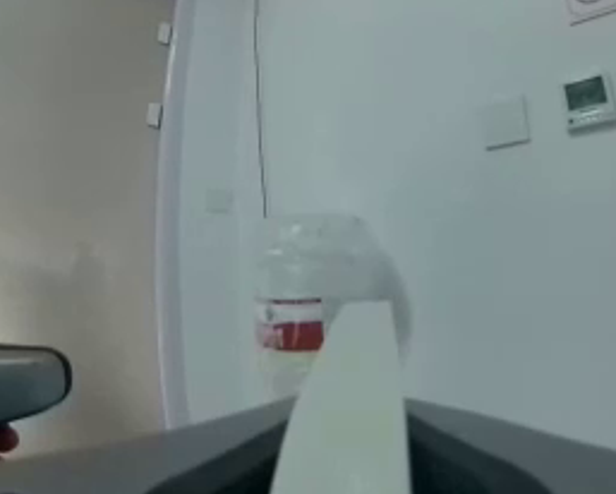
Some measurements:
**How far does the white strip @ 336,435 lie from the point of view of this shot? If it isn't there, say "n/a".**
around 70 millimeters

